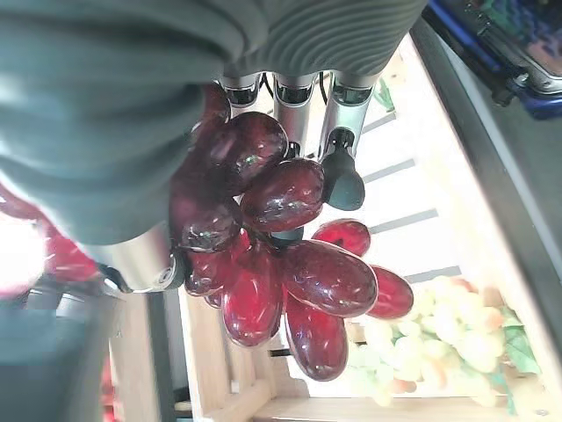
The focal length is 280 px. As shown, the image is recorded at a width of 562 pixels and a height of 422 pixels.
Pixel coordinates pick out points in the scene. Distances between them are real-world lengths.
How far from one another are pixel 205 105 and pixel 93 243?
0.064 m

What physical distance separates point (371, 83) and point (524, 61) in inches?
11.97

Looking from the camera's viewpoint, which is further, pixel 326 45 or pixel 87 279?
pixel 87 279

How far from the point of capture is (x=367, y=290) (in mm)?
88

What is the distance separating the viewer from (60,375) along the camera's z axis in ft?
0.351

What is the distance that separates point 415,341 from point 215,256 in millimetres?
375

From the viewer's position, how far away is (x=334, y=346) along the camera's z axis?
10.0cm

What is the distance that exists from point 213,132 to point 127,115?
53mm

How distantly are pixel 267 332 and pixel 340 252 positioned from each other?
37 millimetres

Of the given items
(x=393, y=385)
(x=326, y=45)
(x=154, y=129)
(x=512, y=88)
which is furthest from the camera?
(x=393, y=385)

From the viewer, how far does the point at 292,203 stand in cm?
9.1

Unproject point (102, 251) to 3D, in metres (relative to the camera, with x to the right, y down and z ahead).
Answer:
(-0.039, 0.006, 0.066)

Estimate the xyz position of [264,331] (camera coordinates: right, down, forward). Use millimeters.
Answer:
(-1, 36, 95)

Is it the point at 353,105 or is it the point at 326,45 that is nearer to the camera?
the point at 326,45

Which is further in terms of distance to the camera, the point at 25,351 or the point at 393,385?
the point at 393,385

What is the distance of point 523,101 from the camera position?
273 mm

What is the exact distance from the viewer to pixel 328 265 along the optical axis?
0.292 feet

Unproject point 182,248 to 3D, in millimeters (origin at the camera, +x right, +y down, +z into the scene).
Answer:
(-27, 8, 87)

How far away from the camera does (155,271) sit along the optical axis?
0.079 meters

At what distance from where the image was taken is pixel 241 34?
56 millimetres

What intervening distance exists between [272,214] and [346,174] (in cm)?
3.7

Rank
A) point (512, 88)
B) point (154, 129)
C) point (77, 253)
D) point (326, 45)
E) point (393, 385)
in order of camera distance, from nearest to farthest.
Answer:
point (154, 129), point (326, 45), point (77, 253), point (512, 88), point (393, 385)

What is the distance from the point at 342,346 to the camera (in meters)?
0.103
